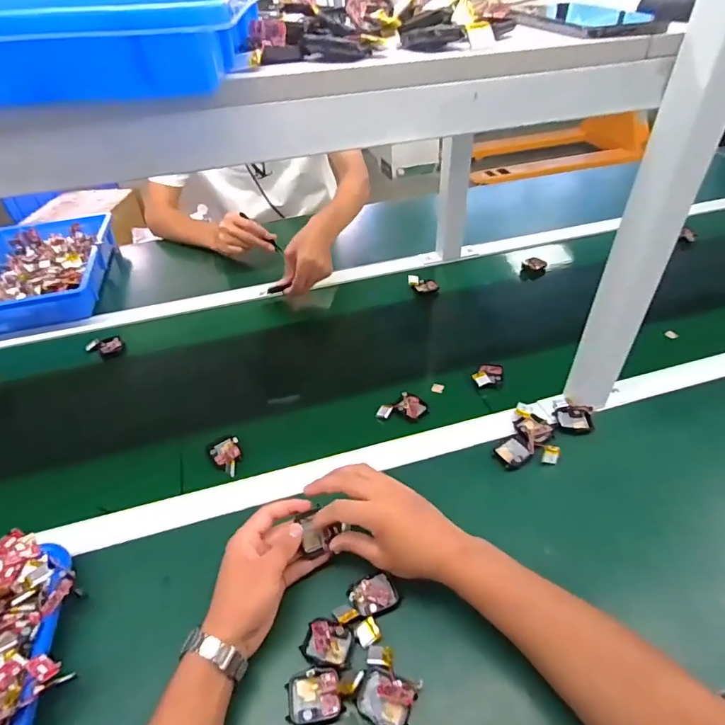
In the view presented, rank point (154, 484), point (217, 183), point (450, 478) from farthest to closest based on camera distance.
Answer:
point (217, 183) → point (154, 484) → point (450, 478)

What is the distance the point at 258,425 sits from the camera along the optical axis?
614 mm

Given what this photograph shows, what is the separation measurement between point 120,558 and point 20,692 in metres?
0.133

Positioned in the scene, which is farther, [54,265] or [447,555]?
[54,265]

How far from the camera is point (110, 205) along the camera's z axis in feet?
7.614

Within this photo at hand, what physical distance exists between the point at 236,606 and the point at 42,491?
39.7cm

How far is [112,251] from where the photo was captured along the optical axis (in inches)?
39.47

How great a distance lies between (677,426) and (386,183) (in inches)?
95.62

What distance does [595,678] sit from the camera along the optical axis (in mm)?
346

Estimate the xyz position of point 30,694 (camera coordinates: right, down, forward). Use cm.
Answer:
(-26.2, 26.2, 37.0)

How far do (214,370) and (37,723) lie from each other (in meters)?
0.523

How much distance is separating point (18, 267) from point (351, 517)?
0.841 meters

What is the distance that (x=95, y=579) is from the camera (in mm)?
475

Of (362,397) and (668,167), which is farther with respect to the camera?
(362,397)

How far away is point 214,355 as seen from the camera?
0.823 meters

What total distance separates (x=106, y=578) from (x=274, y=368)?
0.450 m

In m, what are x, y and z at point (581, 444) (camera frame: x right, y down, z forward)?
(0.269, 0.101, 0.576)

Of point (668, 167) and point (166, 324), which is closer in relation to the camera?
point (668, 167)

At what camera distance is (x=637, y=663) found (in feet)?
1.138

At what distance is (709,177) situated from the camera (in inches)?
50.95

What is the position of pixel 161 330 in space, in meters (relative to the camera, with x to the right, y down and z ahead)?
(-0.337, -0.053, 0.785)

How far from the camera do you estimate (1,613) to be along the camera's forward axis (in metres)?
0.420

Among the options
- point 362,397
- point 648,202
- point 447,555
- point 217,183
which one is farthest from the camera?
point 217,183
